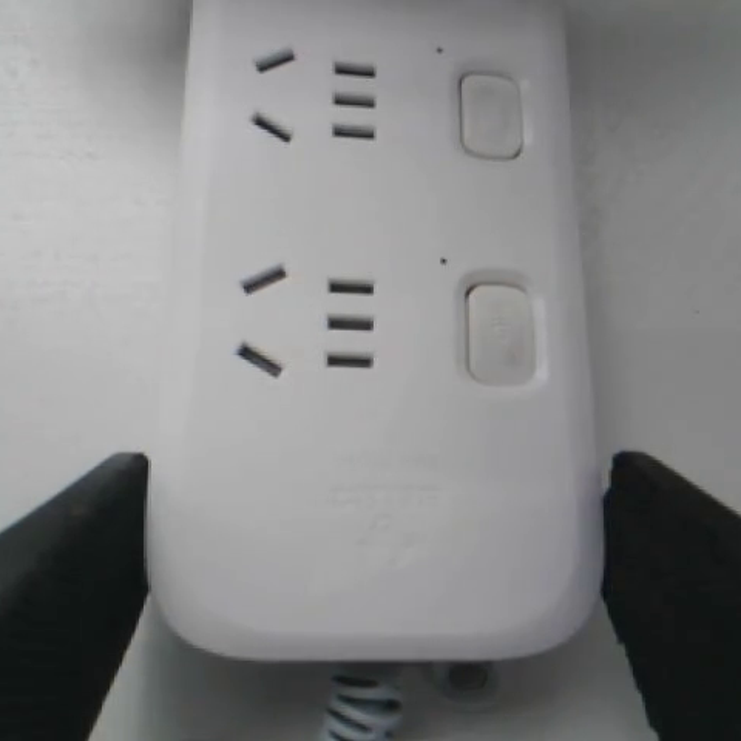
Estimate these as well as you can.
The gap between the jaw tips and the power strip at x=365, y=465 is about 15mm.
